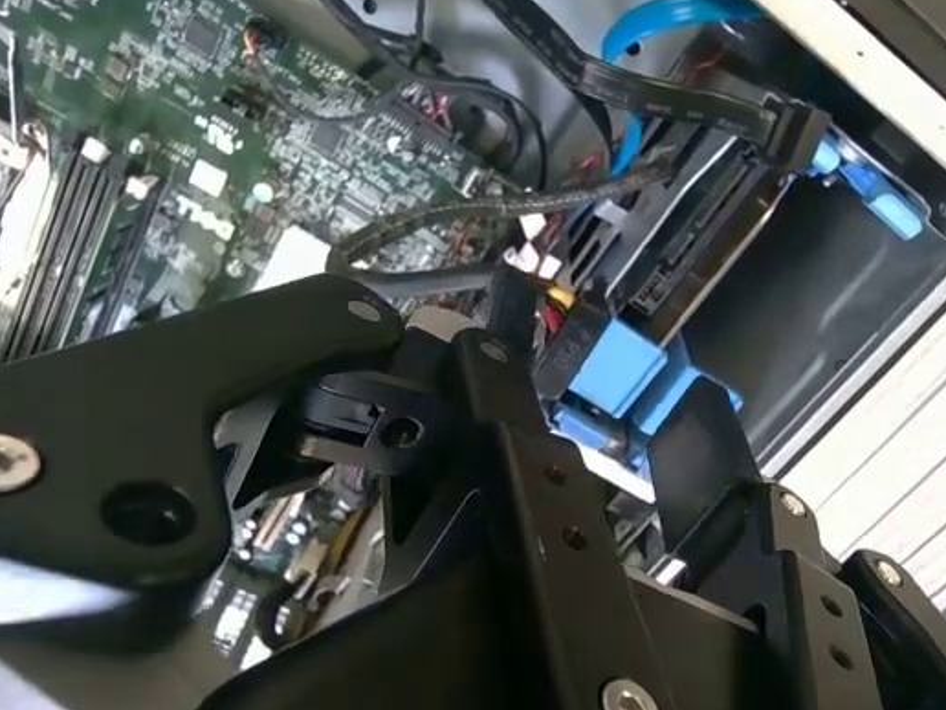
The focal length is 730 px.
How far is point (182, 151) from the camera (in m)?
0.313
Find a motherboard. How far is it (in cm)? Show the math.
Pixel: (193, 155)
Edges: (32, 154), (468, 154)
Apparent span = 468 - 32 = 436 px
True span ≈ 18.9 cm
Distance from the camera = focal length * true span / apparent span = 730 * 18.9 / 436 = 31.6 cm
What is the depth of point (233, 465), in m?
0.094
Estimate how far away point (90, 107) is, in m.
0.304
